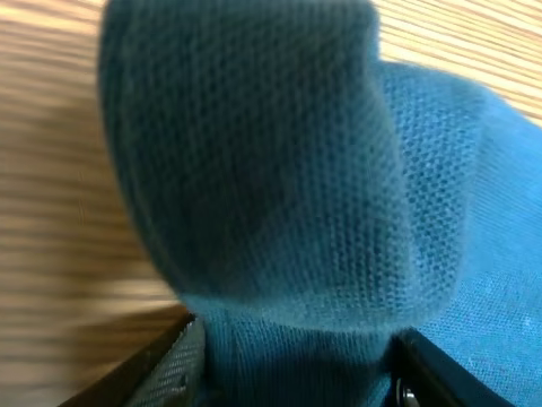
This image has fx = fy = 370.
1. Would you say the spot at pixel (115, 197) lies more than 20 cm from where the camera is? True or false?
false
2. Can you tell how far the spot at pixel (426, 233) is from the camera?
9.0 cm
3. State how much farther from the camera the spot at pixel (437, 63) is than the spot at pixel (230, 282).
3.7 cm
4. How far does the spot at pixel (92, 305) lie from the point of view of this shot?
9.8 cm
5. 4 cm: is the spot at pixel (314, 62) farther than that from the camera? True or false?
true
